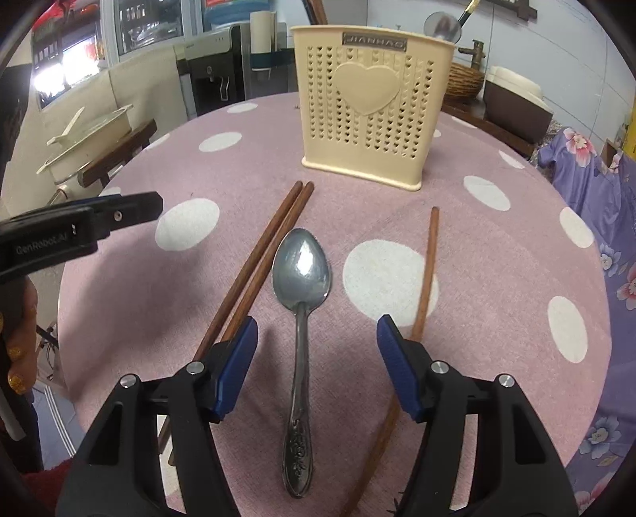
A straight line from the steel spoon at (x=301, y=275) to pixel (x=317, y=337) would be 3.8 centimetres long.
A straight line from the cream utensil holder at (x=366, y=100) to the single chopstick at (x=427, y=275) would be 15.6 centimetres long.
A straight line from pixel (x=442, y=170) to pixel (x=355, y=369) would be 26.3 centimetres long.
A straight line from pixel (x=287, y=297) to pixel (x=368, y=420) would be 8.7 centimetres long.
